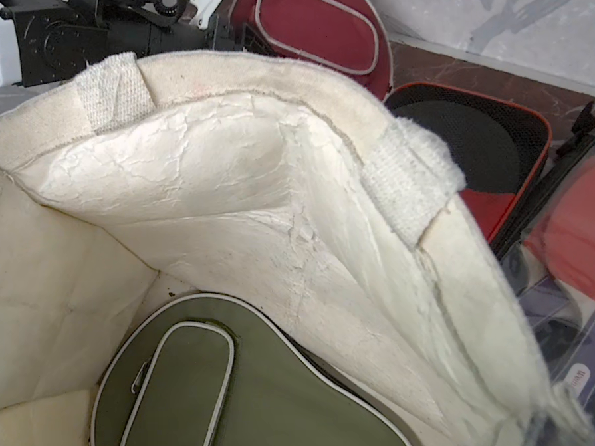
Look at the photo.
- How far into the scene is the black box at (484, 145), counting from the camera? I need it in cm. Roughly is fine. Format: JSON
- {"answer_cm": 49}
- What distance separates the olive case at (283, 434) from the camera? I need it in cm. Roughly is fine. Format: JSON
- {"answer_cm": 39}
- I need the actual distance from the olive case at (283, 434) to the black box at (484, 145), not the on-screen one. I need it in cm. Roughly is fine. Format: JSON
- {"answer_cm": 32}
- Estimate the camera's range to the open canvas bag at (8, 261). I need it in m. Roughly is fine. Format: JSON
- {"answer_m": 0.26}
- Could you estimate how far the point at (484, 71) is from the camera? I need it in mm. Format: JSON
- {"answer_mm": 563}
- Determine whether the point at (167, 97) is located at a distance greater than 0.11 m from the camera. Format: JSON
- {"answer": true}
